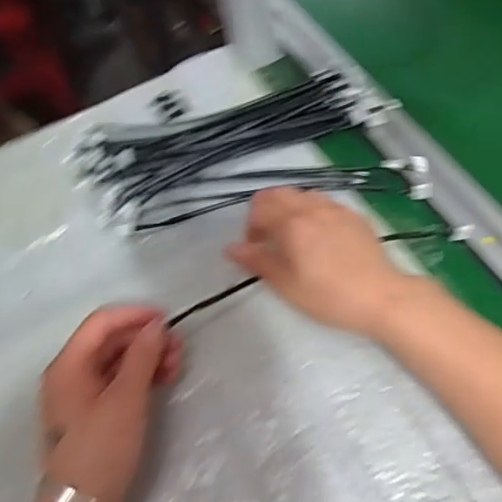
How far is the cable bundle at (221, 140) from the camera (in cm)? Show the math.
Edges: (75, 148), (393, 108)
True size ≈ 28.1 cm
Size in pixels = √((393 − 75)² + (148 − 108)²) = 321 px
Focal length ≈ 570 px
Depth = focal length × true size / size in pixels = 570 × 28.1 / 321 = 49.9 cm
